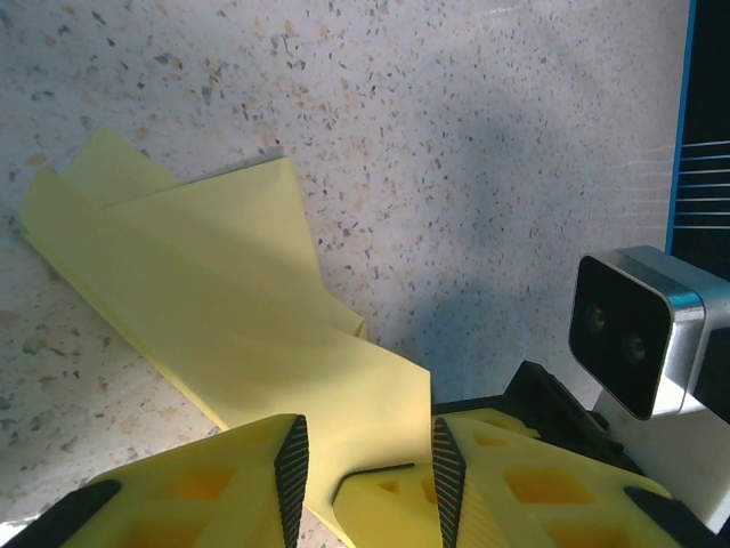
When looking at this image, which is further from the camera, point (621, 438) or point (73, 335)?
point (621, 438)

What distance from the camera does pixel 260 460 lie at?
0.070 m

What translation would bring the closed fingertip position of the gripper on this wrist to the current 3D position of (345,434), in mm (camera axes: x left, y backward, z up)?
(7, -32, -11)

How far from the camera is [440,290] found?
0.192m

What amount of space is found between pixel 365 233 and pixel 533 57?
0.524 feet

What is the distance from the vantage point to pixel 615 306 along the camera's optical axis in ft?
0.438

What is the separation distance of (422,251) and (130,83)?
117 millimetres

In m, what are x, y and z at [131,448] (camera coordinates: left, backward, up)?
(0.055, -0.104, -0.041)

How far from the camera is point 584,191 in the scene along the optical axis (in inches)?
12.30

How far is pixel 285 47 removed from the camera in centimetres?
12.5

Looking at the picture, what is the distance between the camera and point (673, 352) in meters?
0.116

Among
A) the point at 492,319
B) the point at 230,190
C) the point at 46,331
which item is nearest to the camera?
the point at 46,331

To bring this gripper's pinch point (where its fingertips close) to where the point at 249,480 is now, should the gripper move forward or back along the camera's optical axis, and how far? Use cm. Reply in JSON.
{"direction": "back", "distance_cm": 2.8}

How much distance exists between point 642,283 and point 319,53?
0.378 ft

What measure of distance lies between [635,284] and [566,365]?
211 millimetres

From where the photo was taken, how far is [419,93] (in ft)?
0.558

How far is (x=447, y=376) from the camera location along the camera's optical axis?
20.2cm

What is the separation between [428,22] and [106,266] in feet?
0.478

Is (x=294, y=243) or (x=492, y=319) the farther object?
(x=492, y=319)

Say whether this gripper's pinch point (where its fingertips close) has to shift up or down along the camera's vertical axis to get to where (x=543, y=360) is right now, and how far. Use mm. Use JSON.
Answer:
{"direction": "down", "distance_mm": 21}

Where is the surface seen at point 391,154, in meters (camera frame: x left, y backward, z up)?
(-0.010, -0.162, 0.043)

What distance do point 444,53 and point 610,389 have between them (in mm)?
140

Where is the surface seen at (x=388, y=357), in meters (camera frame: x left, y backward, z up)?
(-0.006, -0.119, -0.023)

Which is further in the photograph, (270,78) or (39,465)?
(270,78)

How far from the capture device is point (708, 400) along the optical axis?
11.9 cm

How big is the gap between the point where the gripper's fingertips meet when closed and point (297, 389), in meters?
0.034

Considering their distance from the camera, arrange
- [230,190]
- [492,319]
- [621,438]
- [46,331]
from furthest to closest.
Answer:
[492,319]
[621,438]
[230,190]
[46,331]
